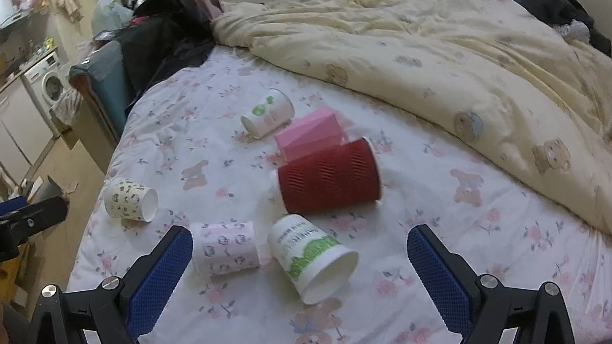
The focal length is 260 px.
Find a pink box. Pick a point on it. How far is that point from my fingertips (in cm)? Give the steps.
Where the fingertips would meet: at (302, 225), depth ≈ 12.9 cm
Pink box: at (311, 133), depth ≈ 39.3 cm
Forward = object depth - fingertip depth = 39.3 - 12.9 = 26.4 cm
Right of the fingertips ≈ 1.6 cm
Down from the fingertips ≈ -6.8 cm
Straight-line distance = √(forward² + right² + down²) = √(26.4² + 1.6² + (-6.8)²) = 27.3 cm
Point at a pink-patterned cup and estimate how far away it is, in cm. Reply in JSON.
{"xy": [225, 251], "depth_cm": 25.3}
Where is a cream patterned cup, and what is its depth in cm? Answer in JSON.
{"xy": [130, 200], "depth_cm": 31.6}
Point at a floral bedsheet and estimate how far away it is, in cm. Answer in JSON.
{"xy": [395, 337], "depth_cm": 19.6}
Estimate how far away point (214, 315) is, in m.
0.238
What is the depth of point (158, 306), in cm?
7.3
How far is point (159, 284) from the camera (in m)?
0.078
